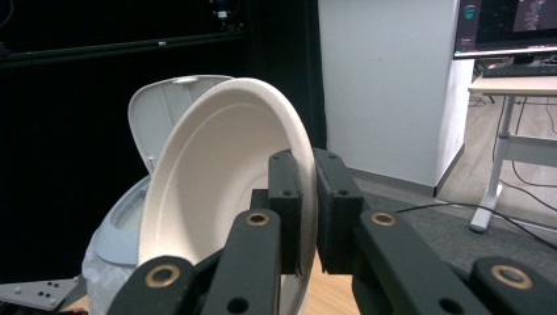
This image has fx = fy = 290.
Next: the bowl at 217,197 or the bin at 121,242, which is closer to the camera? The bowl.
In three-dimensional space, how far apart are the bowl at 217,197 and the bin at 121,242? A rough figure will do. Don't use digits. Thirteen centimetres.
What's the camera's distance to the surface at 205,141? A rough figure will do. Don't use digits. Twenty centimetres.
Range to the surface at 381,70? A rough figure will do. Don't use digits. One hundred sixty-six centimetres.
